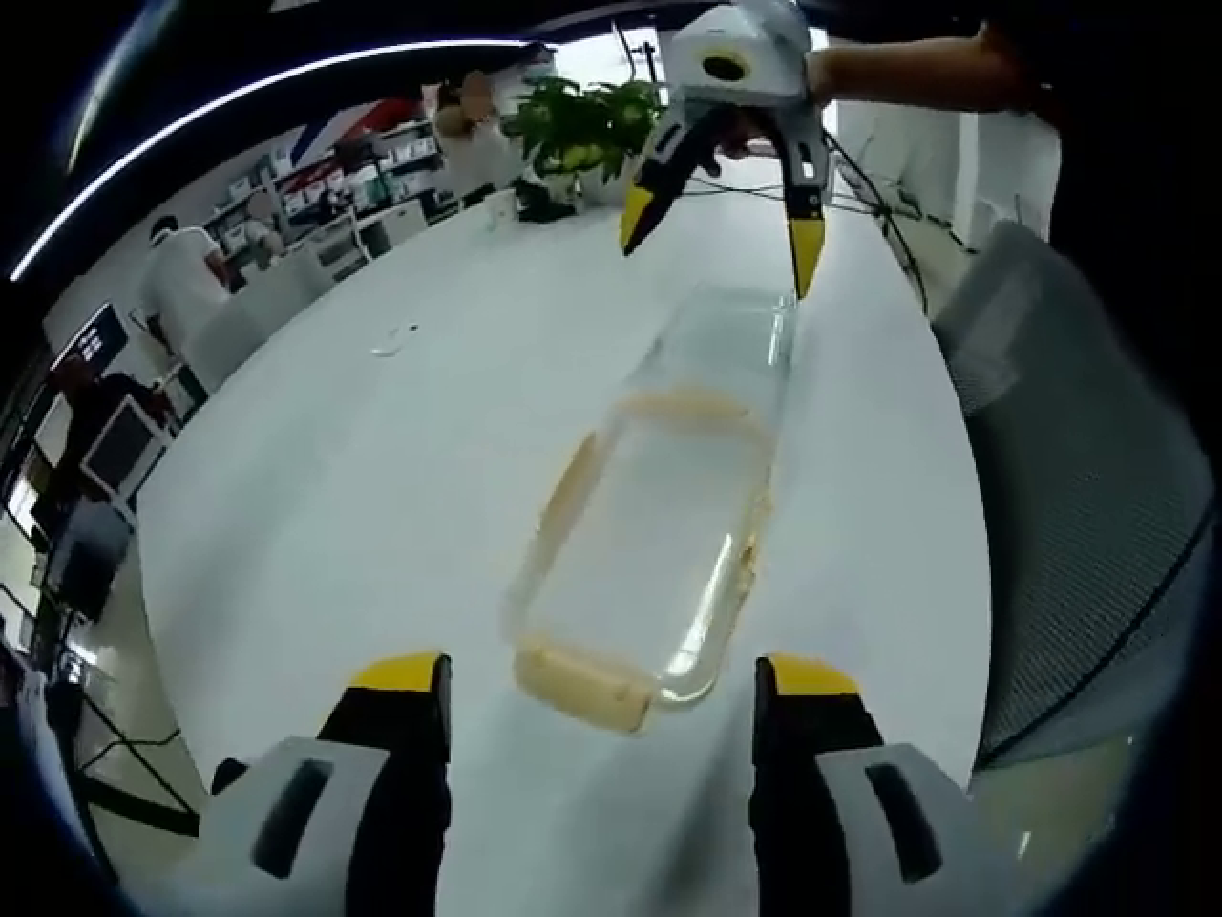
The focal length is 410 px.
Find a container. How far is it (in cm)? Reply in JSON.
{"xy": [631, 591], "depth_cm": 19.3}
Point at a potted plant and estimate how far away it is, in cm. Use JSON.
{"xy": [579, 132], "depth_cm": 59.0}
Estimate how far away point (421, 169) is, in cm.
357.7
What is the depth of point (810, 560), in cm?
18.7
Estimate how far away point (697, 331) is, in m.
0.34
